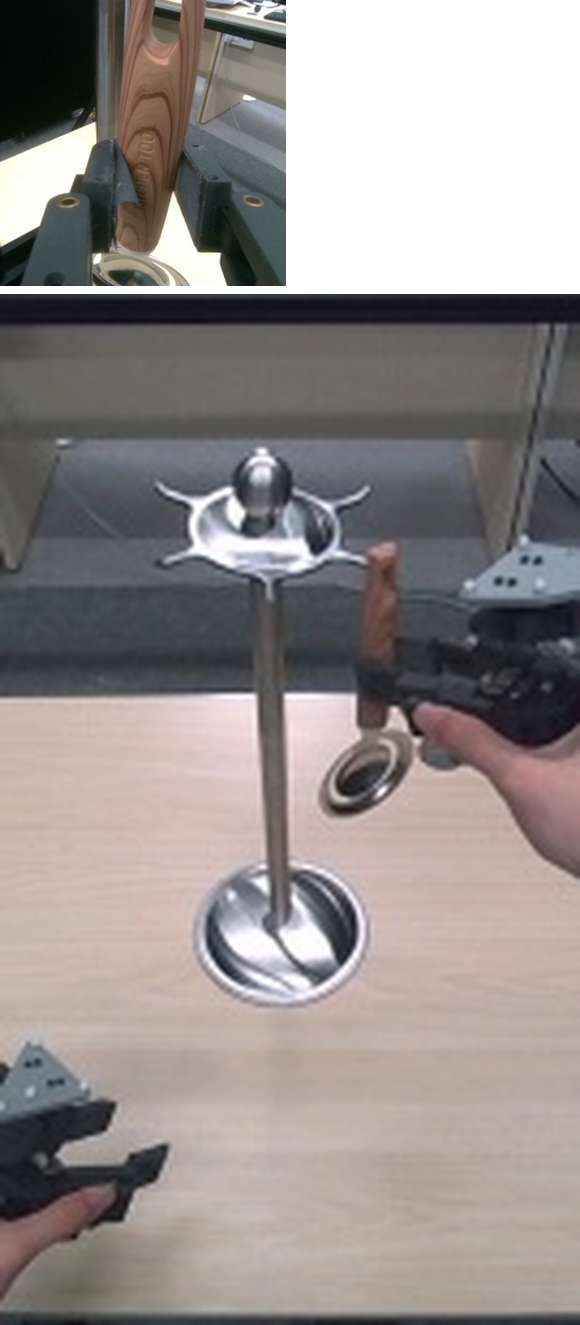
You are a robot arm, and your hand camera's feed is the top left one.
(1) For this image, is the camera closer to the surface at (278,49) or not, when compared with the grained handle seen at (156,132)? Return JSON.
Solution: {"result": false}
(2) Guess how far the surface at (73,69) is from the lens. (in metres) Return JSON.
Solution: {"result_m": 1.126}
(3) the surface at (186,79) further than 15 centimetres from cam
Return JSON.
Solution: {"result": false}
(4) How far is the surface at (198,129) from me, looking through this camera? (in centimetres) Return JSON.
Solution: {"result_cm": 194.6}
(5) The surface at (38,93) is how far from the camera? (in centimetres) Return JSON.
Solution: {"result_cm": 107.3}
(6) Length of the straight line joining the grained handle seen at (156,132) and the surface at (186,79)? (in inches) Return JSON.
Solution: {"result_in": 0.8}
